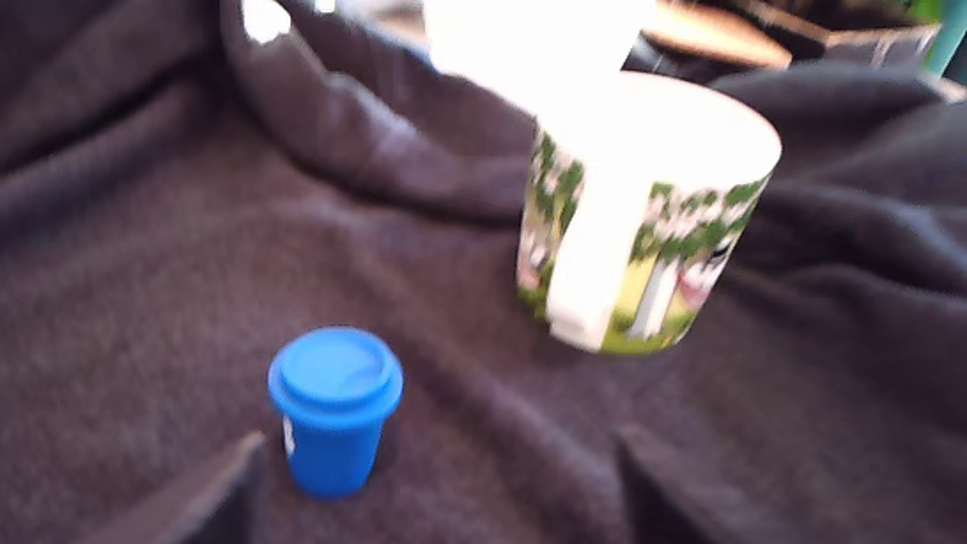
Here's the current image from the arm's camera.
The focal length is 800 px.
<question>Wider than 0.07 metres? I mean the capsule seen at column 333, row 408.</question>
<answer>no</answer>
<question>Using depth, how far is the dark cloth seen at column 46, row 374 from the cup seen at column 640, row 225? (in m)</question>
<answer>0.192</answer>
